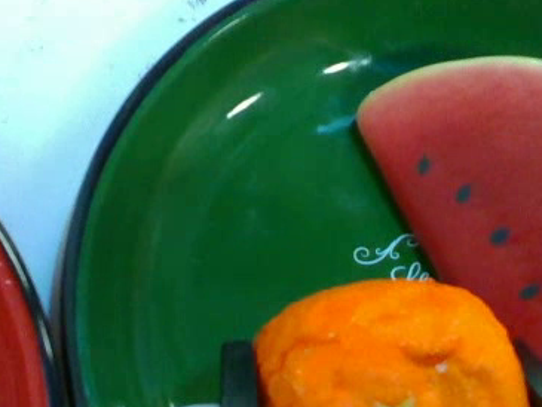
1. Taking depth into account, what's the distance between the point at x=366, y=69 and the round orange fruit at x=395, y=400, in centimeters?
16.8
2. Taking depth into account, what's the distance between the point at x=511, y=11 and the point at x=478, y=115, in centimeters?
4.3
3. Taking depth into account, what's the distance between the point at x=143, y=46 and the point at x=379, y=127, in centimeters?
8.3
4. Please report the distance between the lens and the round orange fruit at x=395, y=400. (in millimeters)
148
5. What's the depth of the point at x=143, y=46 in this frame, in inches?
11.9
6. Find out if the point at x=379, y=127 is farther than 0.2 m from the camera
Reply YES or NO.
YES
